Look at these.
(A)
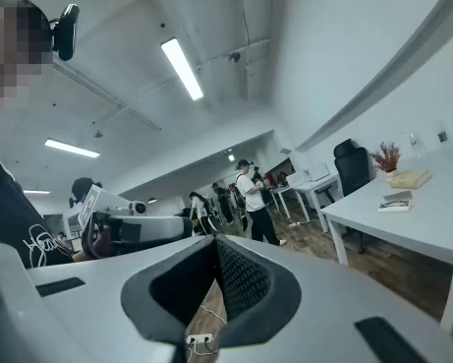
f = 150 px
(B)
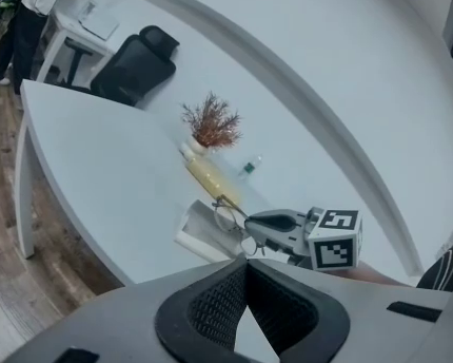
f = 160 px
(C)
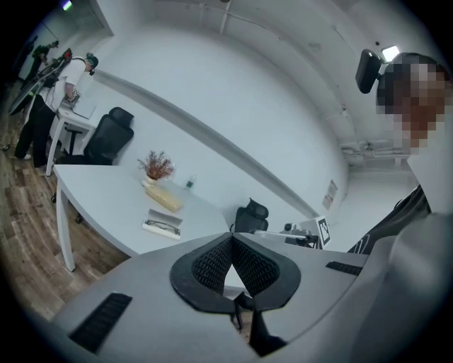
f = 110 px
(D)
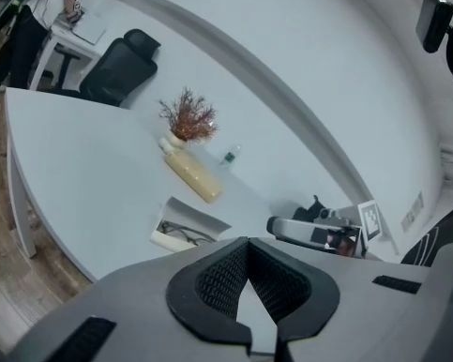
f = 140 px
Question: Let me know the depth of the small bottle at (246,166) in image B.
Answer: Approx. 1.06 m

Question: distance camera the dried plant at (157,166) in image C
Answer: Approx. 0.62 m

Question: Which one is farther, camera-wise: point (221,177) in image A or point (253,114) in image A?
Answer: Point (221,177) in image A

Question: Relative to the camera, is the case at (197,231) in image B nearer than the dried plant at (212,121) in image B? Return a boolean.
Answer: True

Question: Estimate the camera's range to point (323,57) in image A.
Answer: Approx. 1.11 m

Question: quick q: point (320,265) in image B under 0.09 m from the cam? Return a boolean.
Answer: False

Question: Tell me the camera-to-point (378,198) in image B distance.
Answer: Approx. 0.96 m

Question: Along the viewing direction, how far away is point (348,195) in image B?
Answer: Approx. 1.01 m

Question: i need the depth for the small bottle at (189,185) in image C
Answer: Approx. 1.15 m

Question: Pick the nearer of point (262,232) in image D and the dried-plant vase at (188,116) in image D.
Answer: The dried-plant vase at (188,116) in image D

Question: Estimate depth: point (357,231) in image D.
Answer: Approx. 0.15 m

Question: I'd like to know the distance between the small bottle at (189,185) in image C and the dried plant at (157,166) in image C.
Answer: Approx. 0.55 m

